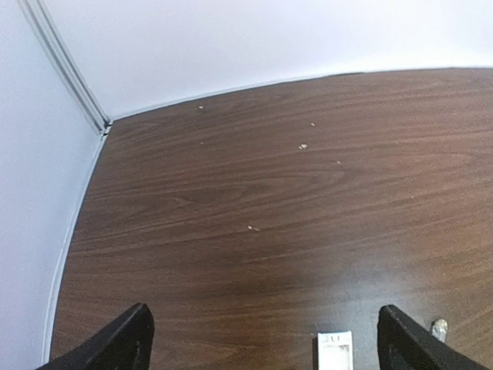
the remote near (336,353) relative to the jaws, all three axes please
Right by 6.3 cm, then down by 13.4 cm, then forward by 6.1 cm.
